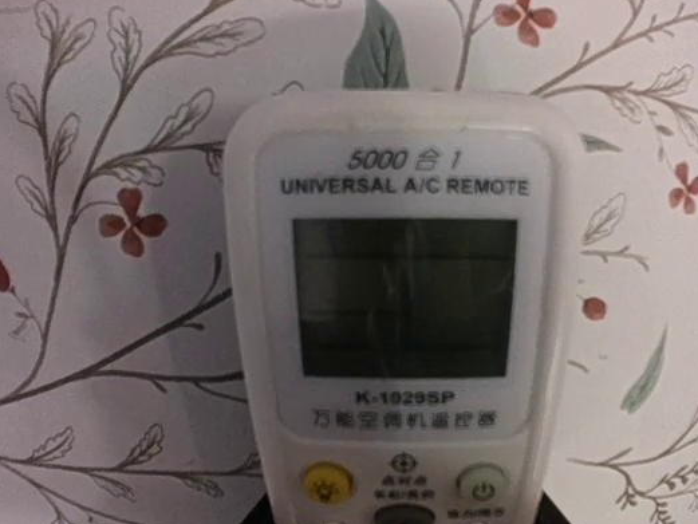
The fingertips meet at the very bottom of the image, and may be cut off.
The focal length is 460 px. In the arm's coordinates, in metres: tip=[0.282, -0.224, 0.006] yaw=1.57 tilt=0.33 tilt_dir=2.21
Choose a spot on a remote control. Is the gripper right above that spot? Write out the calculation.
Remote control: at (402, 299)
Going straight down, the gripper lands at: (402, 509)
Error right in the picture ≈ -0.006 m
Error up in the picture ≈ 0.056 m
Picture right, in the arm's axes = (cos(yaw), sin(yaw)) = (cos(1.57), sin(1.57)) = (0.001, 1.000)
Picture up, in the arm's axes = (-sin(yaw), cos(yaw)) = (-1.000, 0.001)
Move = error right × picture right + error up × picture up = -0.006 × (0.001, 1.000) + 0.056 × (-1.000, 0.001) = (-0.056, -0.006) m
Target = tip + move = (0.282, -0.224) + (-0.056, -0.006) = (0.226, -0.230) m
Distance to move = √((-0.056)² + (-0.006)²) = 0.056 m
Lined up (within 0.02 m)? 0.056 ≥ 0.02, so no
